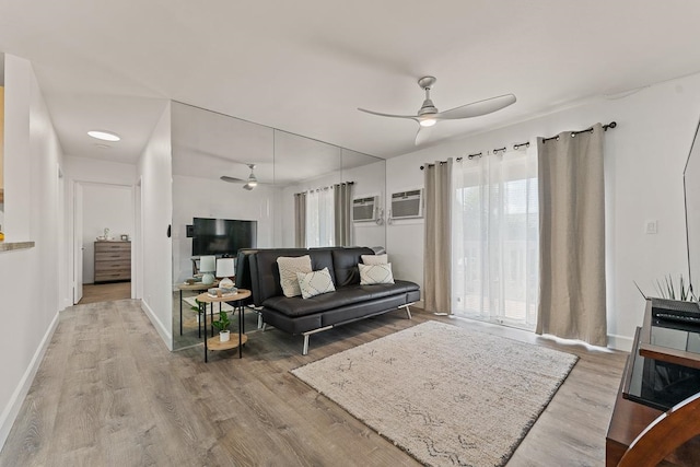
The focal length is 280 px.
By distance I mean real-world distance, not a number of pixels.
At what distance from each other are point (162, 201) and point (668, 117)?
5.09 m

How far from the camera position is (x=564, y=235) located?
305 cm

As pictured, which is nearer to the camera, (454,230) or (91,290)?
(454,230)

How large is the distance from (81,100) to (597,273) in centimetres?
549

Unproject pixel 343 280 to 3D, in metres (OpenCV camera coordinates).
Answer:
(-0.09, 0.67, 4.03)

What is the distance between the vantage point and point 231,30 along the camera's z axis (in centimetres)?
189

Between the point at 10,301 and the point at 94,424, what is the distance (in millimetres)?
970

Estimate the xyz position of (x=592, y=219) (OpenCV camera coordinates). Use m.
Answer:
(2.46, -0.14, 2.89)

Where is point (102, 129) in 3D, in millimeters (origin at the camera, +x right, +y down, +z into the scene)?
(-3123, -1310, 3588)

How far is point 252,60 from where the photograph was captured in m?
2.23

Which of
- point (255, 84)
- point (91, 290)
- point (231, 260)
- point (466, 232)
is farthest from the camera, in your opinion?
point (91, 290)

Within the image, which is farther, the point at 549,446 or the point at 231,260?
the point at 231,260

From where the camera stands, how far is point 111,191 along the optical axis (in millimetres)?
7551

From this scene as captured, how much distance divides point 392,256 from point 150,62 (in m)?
4.02

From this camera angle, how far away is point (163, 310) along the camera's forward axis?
3.17 m

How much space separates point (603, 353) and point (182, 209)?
4.40m

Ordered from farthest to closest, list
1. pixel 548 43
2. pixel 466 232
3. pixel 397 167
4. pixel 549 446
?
pixel 397 167
pixel 466 232
pixel 548 43
pixel 549 446

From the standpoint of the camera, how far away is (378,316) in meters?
4.10

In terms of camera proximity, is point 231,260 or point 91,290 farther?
point 91,290

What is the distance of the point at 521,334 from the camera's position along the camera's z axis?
3.32 m

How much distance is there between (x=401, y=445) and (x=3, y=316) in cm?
246

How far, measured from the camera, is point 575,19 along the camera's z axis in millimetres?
1794

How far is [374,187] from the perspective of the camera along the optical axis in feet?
16.5
